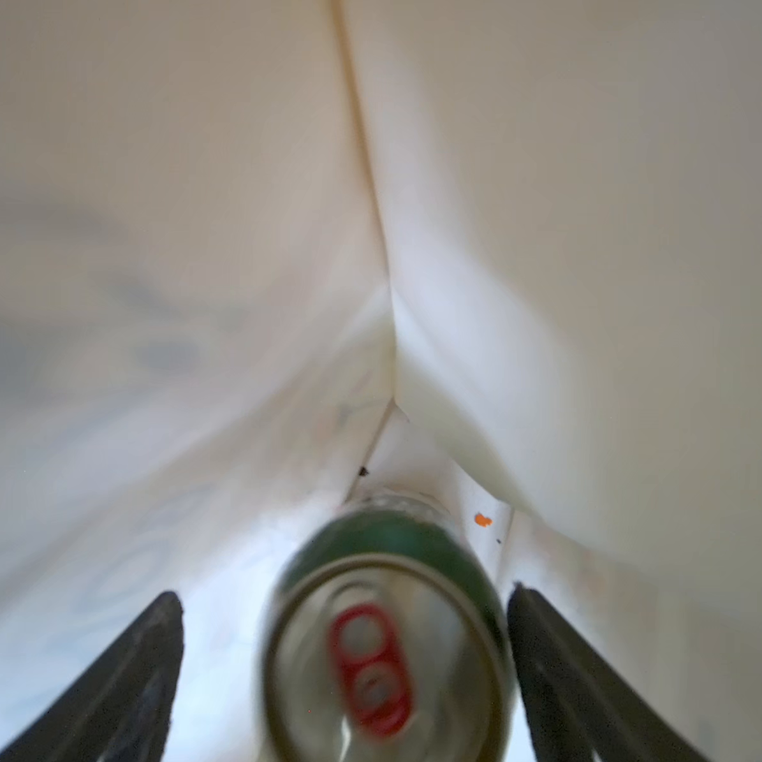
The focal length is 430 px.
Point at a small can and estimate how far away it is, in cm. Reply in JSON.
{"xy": [385, 662], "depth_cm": 8.7}
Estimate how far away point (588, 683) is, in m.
0.067
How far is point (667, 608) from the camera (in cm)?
19.2
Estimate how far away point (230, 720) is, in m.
0.200
